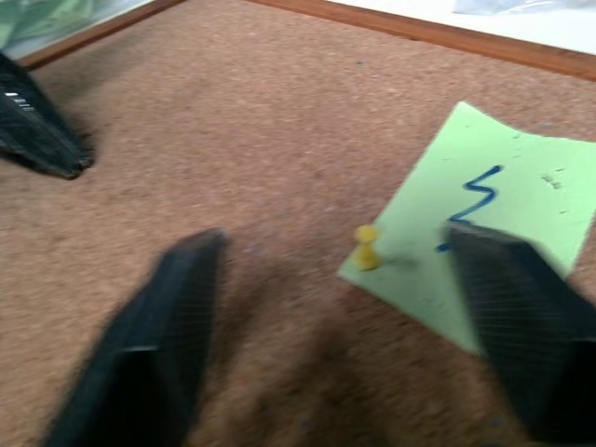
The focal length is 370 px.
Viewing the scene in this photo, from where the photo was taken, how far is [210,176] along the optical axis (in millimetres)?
145

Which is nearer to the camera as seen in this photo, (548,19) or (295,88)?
(295,88)

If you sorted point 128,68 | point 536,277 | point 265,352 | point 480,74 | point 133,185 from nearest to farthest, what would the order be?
point 536,277 → point 265,352 → point 133,185 → point 480,74 → point 128,68

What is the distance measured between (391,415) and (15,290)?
12.2 centimetres

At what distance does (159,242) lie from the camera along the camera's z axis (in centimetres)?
12.5

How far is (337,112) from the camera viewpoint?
165 millimetres

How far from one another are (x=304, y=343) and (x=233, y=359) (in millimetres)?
20

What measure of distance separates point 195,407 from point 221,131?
0.121 metres

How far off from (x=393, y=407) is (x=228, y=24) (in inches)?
9.37

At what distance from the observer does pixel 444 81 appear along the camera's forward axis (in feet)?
0.568

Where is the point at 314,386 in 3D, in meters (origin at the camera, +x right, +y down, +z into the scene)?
(0.005, 0.041, 0.092)

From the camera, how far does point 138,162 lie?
0.506ft

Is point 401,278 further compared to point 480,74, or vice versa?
point 480,74

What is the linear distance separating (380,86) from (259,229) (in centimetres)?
10.0

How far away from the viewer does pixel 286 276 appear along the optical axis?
0.371ft

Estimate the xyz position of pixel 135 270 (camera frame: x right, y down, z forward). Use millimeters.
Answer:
(-52, 16, 119)

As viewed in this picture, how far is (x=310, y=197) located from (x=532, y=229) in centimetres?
7.3

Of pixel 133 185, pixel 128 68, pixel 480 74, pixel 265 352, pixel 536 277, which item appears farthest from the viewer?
pixel 128 68

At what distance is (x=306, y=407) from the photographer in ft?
0.291

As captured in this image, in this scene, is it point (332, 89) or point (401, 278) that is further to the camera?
point (332, 89)

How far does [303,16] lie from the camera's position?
0.233m

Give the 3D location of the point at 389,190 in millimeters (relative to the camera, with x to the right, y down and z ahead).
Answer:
(35, -12, 132)

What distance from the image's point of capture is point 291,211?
0.130 meters
